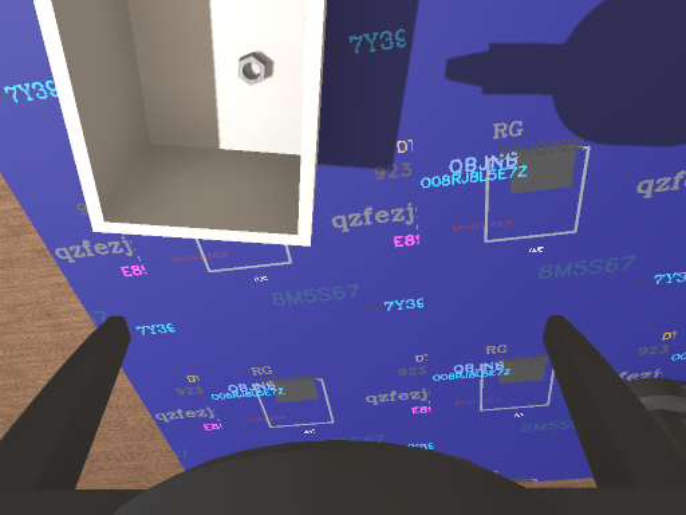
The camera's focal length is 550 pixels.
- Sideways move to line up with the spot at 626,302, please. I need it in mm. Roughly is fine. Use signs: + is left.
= -199
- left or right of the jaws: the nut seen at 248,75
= left
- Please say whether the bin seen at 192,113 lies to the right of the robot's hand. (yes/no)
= no
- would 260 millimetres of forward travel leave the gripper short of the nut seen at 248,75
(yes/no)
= no
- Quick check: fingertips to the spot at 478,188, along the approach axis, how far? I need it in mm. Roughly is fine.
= 184
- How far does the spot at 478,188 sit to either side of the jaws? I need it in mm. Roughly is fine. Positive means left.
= -83
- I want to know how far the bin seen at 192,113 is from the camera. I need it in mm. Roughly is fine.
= 288
